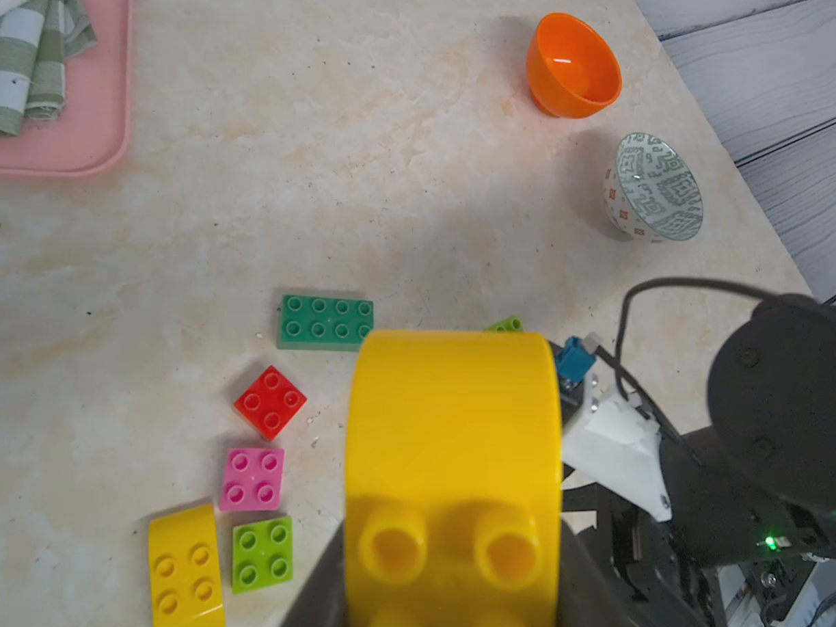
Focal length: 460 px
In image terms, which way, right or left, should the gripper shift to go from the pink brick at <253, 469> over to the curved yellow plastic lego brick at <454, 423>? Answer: right
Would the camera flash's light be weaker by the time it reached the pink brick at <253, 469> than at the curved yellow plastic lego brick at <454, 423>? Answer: yes
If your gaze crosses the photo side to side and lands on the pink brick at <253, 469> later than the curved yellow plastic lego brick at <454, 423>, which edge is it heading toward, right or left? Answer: left
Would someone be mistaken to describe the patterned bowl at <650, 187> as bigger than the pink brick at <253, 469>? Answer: no
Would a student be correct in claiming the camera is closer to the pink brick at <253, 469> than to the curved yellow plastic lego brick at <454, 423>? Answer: no
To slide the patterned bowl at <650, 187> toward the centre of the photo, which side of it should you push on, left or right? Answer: right
